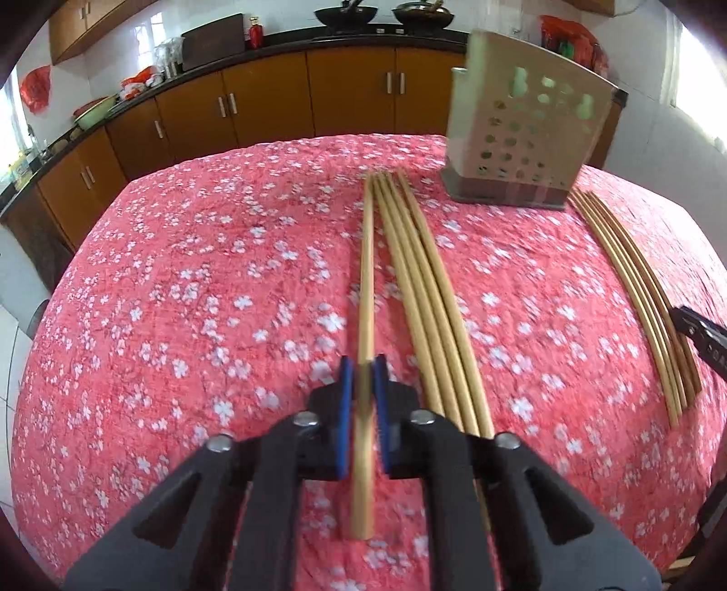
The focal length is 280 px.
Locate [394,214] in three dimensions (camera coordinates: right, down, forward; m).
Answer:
(0.023, -0.059, 0.193)

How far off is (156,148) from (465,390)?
163.3 centimetres

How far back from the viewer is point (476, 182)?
0.198 m

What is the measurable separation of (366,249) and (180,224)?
0.173 meters

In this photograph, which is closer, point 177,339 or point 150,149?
point 177,339

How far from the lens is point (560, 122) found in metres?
0.141

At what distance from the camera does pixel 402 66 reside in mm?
892

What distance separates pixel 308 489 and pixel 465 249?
16.8 cm

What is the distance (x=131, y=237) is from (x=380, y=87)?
1200mm

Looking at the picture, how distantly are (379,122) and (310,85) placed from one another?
0.372 metres

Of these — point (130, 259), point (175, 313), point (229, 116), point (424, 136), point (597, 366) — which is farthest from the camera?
point (229, 116)

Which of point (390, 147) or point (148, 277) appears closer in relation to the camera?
point (148, 277)

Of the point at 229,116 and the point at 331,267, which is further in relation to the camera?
the point at 229,116

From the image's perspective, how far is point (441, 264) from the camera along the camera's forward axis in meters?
0.162

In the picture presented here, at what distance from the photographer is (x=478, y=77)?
128 mm

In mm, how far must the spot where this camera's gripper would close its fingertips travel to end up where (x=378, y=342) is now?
16

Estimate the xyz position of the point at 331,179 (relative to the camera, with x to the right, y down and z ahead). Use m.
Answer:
(-0.028, -0.104, 0.233)

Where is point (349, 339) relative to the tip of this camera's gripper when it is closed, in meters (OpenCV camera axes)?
(-0.007, -0.013, 0.008)

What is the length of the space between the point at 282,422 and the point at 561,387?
0.450 feet

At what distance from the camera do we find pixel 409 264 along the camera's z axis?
0.537 feet

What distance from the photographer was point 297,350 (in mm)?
136

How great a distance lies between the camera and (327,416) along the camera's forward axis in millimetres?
81

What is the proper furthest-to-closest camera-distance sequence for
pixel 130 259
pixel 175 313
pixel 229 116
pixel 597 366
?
pixel 229 116 → pixel 130 259 → pixel 175 313 → pixel 597 366

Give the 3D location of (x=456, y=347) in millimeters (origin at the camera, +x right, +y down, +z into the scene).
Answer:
(47, 25, 133)

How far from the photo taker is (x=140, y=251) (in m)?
0.189

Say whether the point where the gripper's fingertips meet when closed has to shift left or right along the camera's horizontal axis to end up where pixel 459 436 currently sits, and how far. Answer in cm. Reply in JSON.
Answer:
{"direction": "right", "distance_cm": 2.7}

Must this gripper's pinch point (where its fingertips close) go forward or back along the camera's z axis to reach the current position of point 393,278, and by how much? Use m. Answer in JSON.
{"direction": "forward", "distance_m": 0.033}
